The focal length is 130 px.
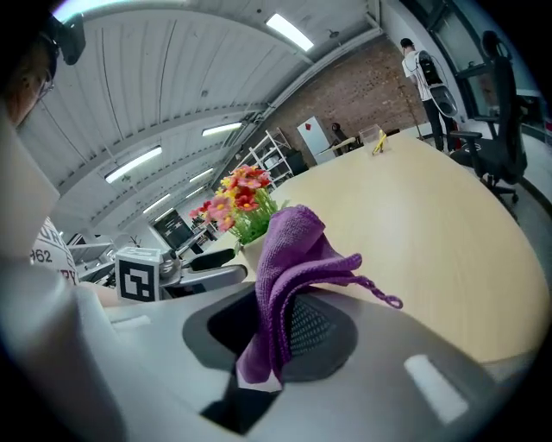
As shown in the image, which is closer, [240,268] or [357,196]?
[240,268]

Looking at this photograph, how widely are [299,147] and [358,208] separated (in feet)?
14.506

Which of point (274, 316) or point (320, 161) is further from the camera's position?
point (320, 161)

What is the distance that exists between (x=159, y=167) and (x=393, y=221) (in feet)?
16.077

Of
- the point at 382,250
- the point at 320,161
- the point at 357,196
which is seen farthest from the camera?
the point at 320,161

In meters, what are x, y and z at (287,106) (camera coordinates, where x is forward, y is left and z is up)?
(3.286, -0.477, 3.492)

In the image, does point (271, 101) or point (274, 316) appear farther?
point (271, 101)

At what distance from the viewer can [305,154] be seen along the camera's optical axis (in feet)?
12.913

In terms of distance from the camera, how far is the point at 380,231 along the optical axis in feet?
0.557

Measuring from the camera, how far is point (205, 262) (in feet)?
0.801

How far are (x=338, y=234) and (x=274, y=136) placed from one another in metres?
4.828

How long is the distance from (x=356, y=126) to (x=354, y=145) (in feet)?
2.490

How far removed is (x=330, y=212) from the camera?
310 millimetres

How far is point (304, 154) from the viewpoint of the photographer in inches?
156.42

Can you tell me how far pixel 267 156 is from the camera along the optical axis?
14.554 feet

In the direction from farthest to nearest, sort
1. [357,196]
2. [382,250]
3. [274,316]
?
[357,196]
[382,250]
[274,316]

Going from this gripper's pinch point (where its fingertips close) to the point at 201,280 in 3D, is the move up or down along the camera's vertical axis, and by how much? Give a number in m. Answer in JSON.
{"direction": "down", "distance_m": 0.027}

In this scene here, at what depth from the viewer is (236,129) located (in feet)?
13.119

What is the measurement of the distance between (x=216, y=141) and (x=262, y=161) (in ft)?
6.341

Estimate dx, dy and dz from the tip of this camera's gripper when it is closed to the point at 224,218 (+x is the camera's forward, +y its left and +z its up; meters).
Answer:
(0.112, 0.076, 0.054)

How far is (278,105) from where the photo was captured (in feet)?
10.951

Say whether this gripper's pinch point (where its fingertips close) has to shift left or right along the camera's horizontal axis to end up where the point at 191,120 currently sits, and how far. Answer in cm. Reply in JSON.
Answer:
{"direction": "left", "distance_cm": 172.2}

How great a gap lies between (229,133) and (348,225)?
5442 mm

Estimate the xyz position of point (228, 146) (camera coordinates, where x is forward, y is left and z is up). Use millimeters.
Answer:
(4726, 1749, 2945)

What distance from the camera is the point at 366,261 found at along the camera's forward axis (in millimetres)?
150

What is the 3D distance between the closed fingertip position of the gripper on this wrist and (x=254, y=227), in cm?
12.9

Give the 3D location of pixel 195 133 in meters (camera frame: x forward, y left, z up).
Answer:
(2.945, 2.153, 2.402)
